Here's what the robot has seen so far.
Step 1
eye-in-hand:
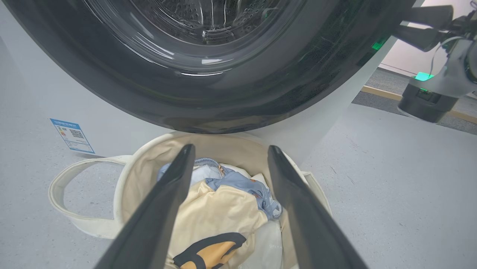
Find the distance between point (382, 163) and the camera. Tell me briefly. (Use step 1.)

Judging by eye, point (382, 163) is 74.7 cm from the camera.

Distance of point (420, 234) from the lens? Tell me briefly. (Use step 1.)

The photo places point (420, 234) at a depth of 53.8 cm.

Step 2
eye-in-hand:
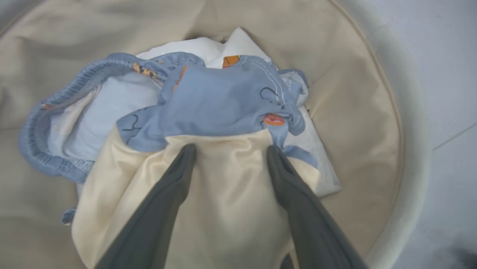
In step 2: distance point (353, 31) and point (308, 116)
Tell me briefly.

From point (353, 31) to point (308, 116) it is 8.6 cm.

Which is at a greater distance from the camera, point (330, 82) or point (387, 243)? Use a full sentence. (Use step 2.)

Looking at point (330, 82) and point (387, 243), the one further back is point (330, 82).

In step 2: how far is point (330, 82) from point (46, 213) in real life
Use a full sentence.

The direct distance between point (46, 213) and point (330, 82) works out to 27.0 cm.

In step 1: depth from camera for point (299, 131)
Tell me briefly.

Point (299, 131) sits 37.7 cm from the camera.

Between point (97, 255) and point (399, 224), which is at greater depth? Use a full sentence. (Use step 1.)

Out of point (97, 255) and point (399, 224), the one further from the camera is point (399, 224).

